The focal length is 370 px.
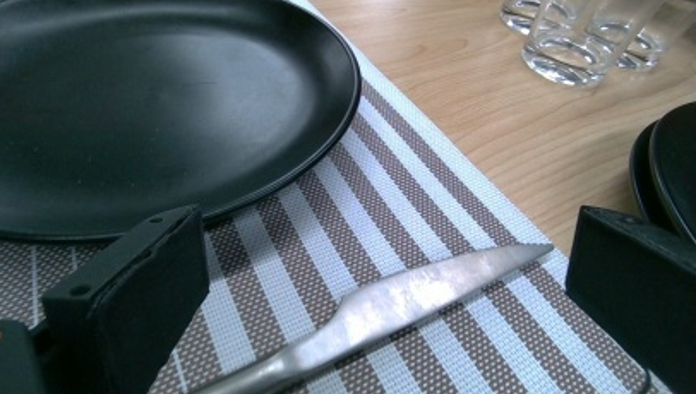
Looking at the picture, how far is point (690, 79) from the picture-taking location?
0.30 meters

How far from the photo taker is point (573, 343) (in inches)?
5.61

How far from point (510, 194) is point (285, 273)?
0.399ft

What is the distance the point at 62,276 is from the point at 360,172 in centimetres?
13.1

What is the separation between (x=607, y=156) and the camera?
0.730 feet

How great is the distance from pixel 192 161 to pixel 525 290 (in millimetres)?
159

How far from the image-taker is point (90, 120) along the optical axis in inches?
7.28

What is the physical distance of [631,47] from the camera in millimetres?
292

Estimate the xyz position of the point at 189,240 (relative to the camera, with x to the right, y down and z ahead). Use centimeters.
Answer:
(-3.4, 0.9, 8.0)

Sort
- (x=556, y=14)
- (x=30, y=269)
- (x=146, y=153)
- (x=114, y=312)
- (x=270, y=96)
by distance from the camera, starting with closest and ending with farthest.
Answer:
(x=114, y=312) → (x=30, y=269) → (x=146, y=153) → (x=270, y=96) → (x=556, y=14)

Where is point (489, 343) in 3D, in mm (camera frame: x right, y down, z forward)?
(53, 55, 139)

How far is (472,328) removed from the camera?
0.468ft

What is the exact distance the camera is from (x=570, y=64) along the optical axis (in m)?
0.26

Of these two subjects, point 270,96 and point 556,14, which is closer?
point 270,96

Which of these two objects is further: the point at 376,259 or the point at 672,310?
the point at 376,259

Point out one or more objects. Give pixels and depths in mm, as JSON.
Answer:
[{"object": "striped placemat", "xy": [436, 197], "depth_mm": 185}]

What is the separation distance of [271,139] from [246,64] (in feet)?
0.24

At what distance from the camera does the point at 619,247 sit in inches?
2.95
